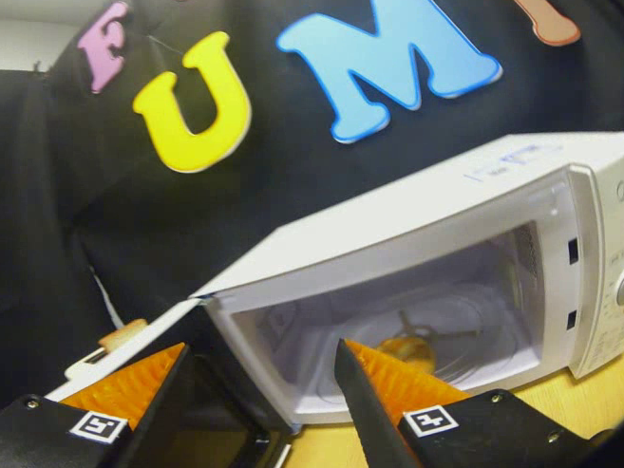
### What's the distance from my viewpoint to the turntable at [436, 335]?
Depth: 35.6 centimetres.

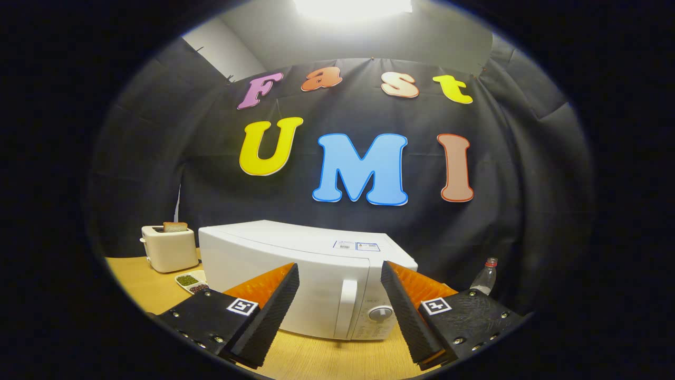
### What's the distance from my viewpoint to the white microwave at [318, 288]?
Depth: 23.1 centimetres.

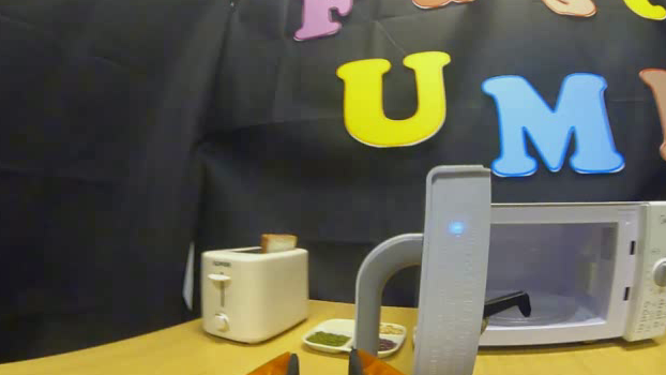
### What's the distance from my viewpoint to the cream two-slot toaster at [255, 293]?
Depth: 49.8 centimetres.

